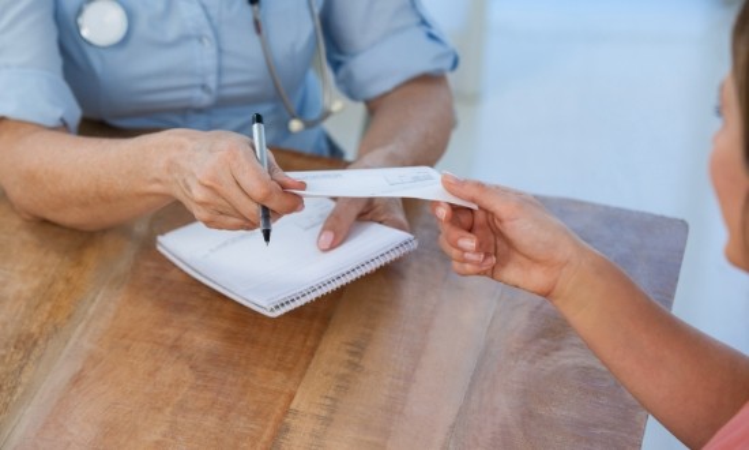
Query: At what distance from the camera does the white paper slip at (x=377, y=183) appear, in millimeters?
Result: 1506 millimeters
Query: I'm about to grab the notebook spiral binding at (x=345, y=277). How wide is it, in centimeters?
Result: 1.2 centimeters
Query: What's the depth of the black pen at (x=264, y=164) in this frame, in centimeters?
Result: 149.9 centimeters
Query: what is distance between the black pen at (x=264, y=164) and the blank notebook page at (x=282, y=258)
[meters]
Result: 0.132 meters
